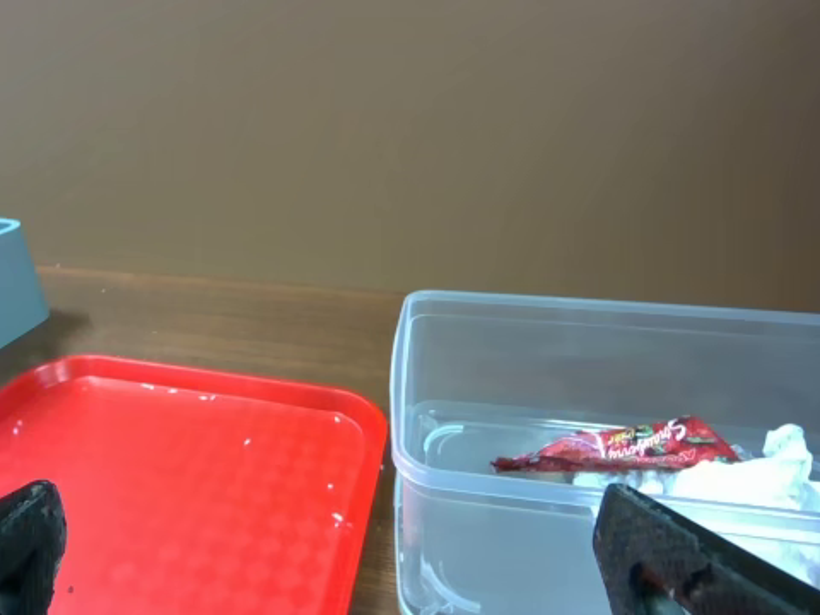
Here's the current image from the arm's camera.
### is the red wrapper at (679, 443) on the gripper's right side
Yes.

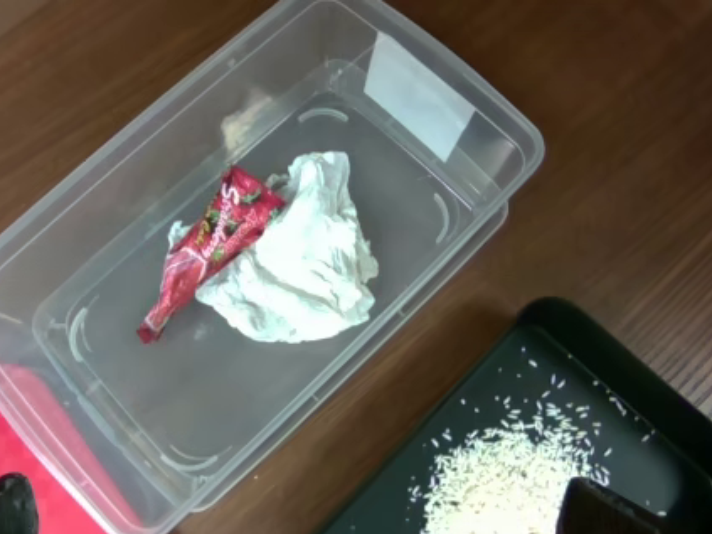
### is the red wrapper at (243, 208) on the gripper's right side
No.

